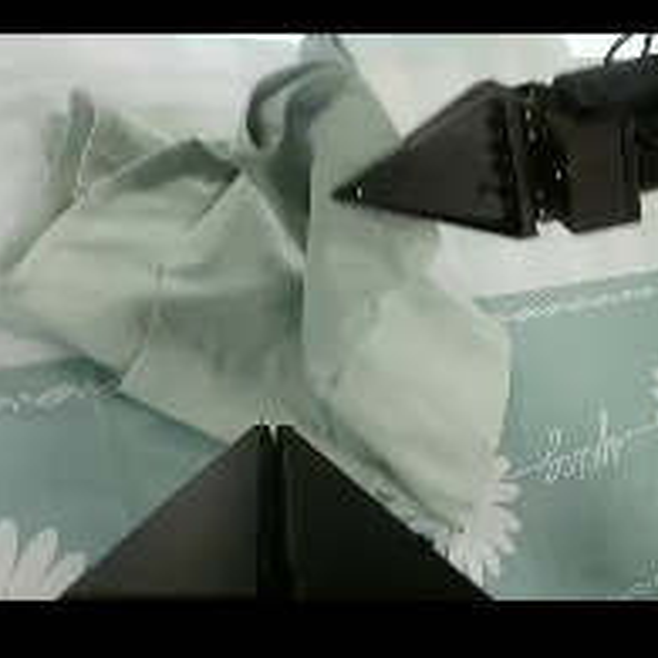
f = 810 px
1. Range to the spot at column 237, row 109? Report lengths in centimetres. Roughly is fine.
53 cm.
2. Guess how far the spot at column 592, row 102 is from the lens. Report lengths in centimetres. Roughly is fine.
34 cm.
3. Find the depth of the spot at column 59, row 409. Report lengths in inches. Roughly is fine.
16 in.
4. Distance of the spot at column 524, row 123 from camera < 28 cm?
Nope.
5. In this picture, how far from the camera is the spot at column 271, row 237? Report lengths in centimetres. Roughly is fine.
47 cm.
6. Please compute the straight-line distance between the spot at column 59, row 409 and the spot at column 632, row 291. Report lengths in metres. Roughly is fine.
0.52 m.
